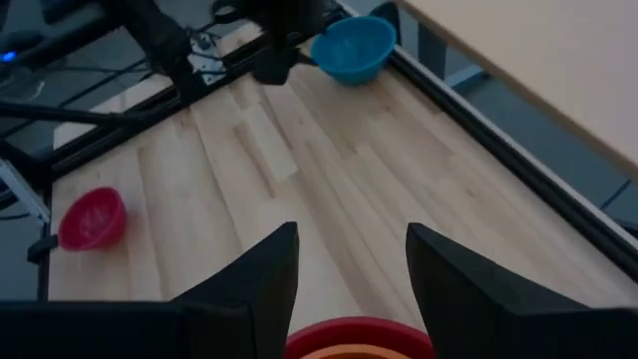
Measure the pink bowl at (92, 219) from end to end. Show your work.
Physical size ~ 11.0 cm
Endpoints: (62, 218), (127, 218)
Apparent size = 127 - 62 = 65 px
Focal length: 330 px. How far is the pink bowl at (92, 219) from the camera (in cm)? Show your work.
Depth = focal length * physical size / apparent size = 330 * 11.0 / 65 = 55.8 cm
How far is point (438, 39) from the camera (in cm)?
62.5
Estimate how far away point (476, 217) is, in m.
0.431
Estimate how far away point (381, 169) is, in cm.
50.9
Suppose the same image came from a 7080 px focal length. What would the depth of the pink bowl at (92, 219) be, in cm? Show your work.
Depth = focal length * physical size / apparent size = 7080 * 11.0 / 65 = 1198.2 cm
